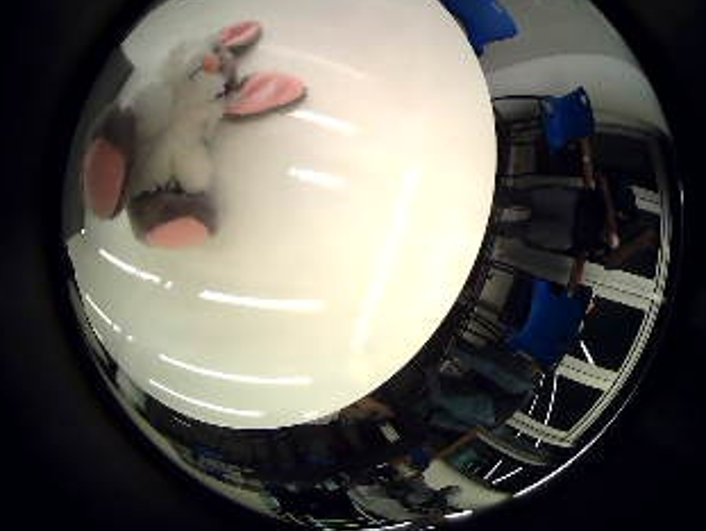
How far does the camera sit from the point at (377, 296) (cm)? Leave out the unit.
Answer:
20.2
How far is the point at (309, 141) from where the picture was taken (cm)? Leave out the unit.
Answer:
11.6
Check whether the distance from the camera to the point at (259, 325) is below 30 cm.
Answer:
Yes.
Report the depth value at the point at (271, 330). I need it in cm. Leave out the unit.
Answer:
16.7
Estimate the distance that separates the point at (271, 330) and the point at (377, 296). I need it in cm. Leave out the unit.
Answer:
12.3
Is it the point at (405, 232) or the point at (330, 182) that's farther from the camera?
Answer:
point at (405, 232)
